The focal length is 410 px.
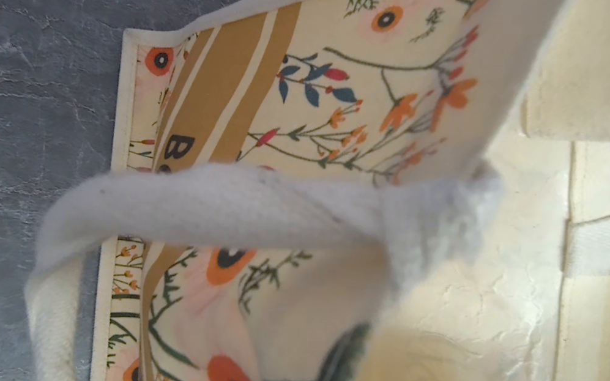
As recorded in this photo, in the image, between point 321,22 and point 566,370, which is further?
point 566,370

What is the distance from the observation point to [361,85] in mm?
140

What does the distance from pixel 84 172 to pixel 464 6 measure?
278mm

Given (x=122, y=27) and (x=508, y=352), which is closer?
(x=508, y=352)

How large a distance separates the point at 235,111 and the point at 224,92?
0.058ft

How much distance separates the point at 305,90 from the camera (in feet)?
0.517

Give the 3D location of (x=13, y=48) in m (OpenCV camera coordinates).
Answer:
(-0.206, -0.094, 0.272)

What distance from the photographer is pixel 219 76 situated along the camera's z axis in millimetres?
202

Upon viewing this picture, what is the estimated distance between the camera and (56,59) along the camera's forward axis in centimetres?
28.6

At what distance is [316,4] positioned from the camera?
0.164 m

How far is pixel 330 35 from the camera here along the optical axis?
155 mm

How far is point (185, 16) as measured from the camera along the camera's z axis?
0.339 meters

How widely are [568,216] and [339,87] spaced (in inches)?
6.80

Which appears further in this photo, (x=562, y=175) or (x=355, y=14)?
(x=562, y=175)

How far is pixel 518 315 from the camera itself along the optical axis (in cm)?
26.7

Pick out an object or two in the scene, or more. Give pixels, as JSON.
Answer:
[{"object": "rope handle", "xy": [189, 205]}]

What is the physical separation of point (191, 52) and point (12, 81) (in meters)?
0.141

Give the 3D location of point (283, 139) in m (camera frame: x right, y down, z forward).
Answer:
(-0.009, -0.018, 0.156)
